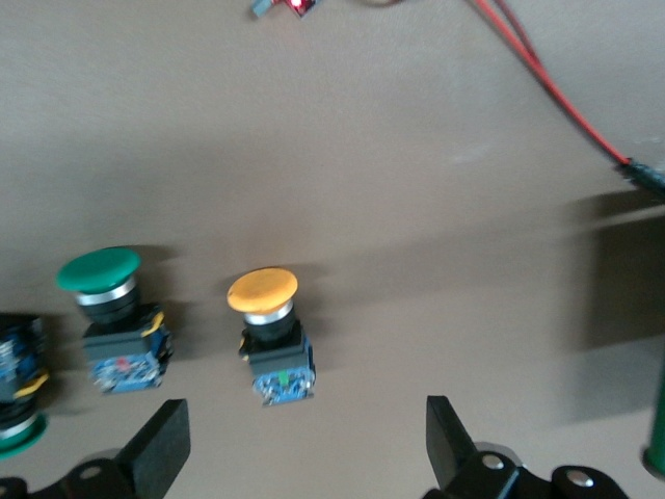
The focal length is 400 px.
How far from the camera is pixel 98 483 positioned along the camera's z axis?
0.319 ft

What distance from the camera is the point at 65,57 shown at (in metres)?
0.188

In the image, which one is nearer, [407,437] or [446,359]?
[446,359]

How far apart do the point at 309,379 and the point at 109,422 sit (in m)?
0.147

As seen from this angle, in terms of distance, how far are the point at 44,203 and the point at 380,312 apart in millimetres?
201

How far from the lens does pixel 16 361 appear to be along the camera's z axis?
0.220m

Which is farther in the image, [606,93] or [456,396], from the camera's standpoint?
[456,396]

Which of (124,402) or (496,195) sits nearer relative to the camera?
(496,195)

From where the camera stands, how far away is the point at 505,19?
20.0cm

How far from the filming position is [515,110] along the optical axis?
219 millimetres

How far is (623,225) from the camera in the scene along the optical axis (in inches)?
9.95

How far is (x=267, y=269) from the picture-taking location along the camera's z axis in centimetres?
23.7

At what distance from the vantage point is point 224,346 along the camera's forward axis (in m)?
0.259

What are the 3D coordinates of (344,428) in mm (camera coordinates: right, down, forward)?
(6, 128, 295)

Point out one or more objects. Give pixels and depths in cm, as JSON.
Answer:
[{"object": "green-capped button", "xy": [101, 281], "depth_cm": 20.2}, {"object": "yellow-capped button", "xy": [265, 301], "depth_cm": 21.2}]

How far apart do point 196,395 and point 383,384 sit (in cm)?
12.8

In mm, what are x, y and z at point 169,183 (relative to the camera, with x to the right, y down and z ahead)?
(-89, -38, 215)

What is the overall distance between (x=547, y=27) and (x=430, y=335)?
7.41 inches
